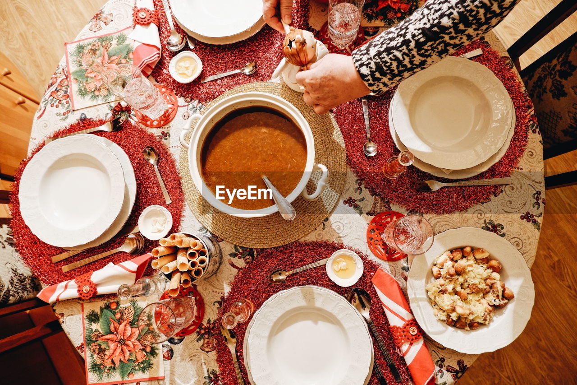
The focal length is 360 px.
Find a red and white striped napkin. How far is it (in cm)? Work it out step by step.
Location: (98, 280)
Edges: (39, 298), (152, 257)
Apparent size = √((152 - 39)² + (298 - 257)²) = 120 px
Real size ≈ 25.7 cm
Distance from the camera = focal length · real size / apparent size = 360 · 25.7 / 120 = 77.1 cm
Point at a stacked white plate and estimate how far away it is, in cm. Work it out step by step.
Location: (452, 118)
Edges: (389, 110), (513, 127)
Apparent size = √((513 - 389)² + (127 - 110)²) = 125 px
Real size ≈ 26.4 cm
Distance from the camera = focal length · real size / apparent size = 360 · 26.4 / 125 = 76.0 cm
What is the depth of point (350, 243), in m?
0.787
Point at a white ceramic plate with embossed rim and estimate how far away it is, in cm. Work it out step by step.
Location: (502, 316)
Edges: (425, 252), (521, 331)
Apparent size = √((521 - 425)² + (331 - 252)²) = 124 px
Real size ≈ 24.8 cm
Distance from the camera = focal length · real size / apparent size = 360 · 24.8 / 124 = 72.0 cm
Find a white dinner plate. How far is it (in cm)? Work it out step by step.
Location: (455, 173)
Edges: (397, 147), (502, 156)
Apparent size = √((502 - 397)² + (156 - 147)²) = 105 px
Real size ≈ 22.4 cm
Distance from the camera = focal length · real size / apparent size = 360 · 22.4 / 105 = 76.8 cm
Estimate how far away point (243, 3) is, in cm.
84.2
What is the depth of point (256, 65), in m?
0.841
